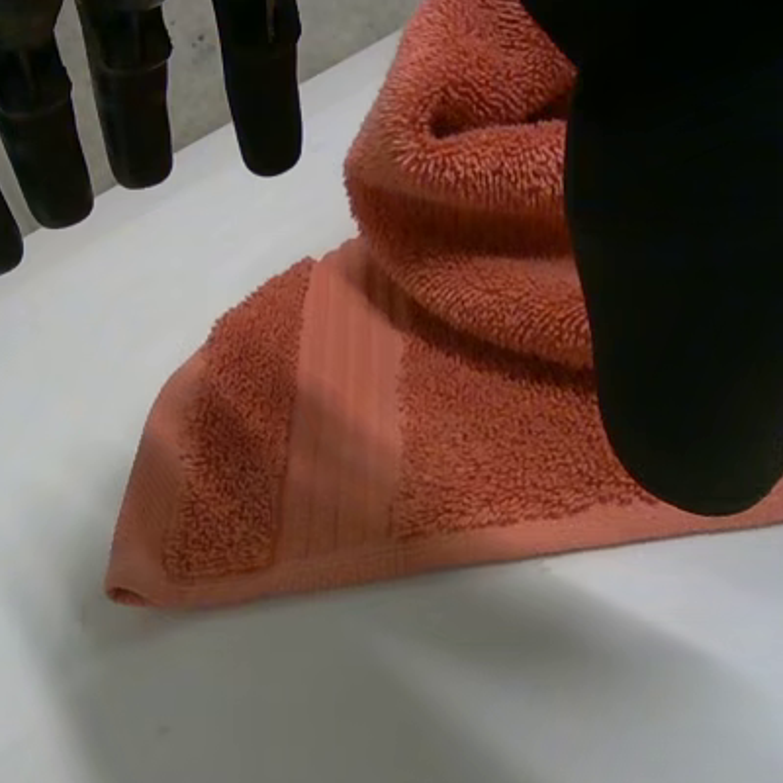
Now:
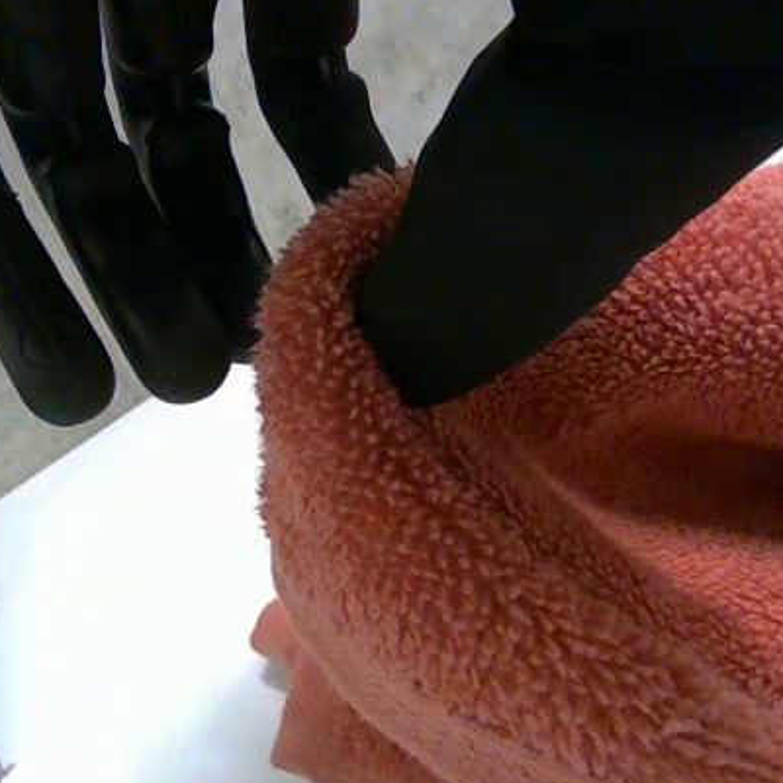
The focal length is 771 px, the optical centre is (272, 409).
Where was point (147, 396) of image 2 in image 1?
[43, 223]
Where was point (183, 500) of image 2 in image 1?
[70, 306]
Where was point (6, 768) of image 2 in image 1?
out of view
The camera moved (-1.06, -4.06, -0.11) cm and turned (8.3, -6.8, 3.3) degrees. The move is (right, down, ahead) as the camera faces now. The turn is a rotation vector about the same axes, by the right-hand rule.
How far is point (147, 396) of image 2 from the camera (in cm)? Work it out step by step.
Same point in image 1: (43, 223)
Lens distortion: small
With the camera's turn undone = (43, 223) rotated by (-8.3, 6.8, -3.3) degrees = (137, 352)
Parallax in y = 352 - 396 = -44 px
Pixels from centre = 352 - 409 = -57 px
Depth = (focal length · move down - pixels from centre · move ahead) / parallax = (771 · (-4.06) - (-57) · (-0.11)) / (-44) = (-3130.26 - 6.27) / (-44) = -3136.53 / (-44) = 71.3 cm
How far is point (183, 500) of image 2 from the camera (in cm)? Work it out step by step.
Same point in image 1: (70, 306)
Lens distortion: small
With the camera's turn undone = (70, 306) rotated by (-8.3, 6.8, -3.3) degrees = (164, 428)
Parallax in y = 428 - 500 = -72 px
Pixels from centre = 428 - 409 = 19 px
Depth = (focal length · move down - pixels from centre · move ahead) / parallax = (771 · (-4.06) - 19 · (-0.11)) / (-72) = (-3130.26 - (-2.09)) / (-72) = -3128.17 / (-72) = 43.4 cm
